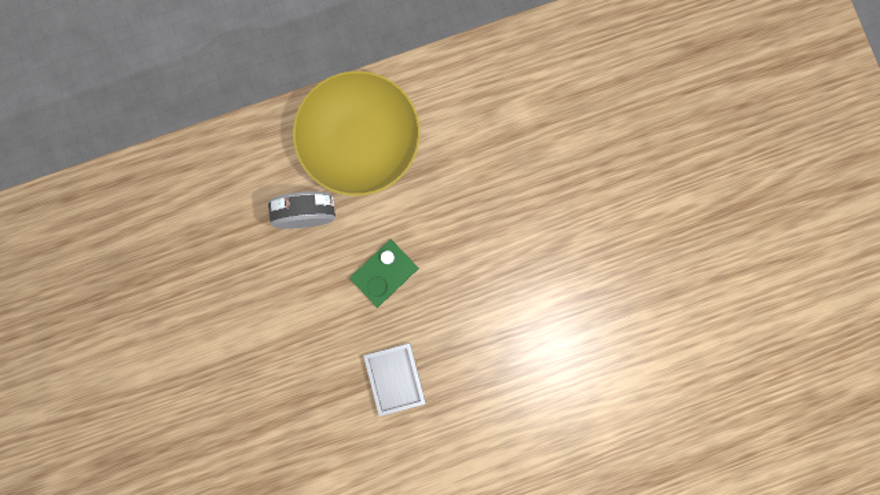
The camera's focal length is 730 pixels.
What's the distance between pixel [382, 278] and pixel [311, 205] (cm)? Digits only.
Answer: 14.6
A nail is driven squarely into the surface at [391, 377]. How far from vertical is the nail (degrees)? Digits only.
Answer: 0
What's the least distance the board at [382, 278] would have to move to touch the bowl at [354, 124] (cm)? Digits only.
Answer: 6.8
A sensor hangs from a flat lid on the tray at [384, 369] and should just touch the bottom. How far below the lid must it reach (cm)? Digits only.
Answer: 1.4
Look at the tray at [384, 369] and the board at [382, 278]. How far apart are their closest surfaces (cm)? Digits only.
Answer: 5.7
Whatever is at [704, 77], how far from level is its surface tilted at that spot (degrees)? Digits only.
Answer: 0
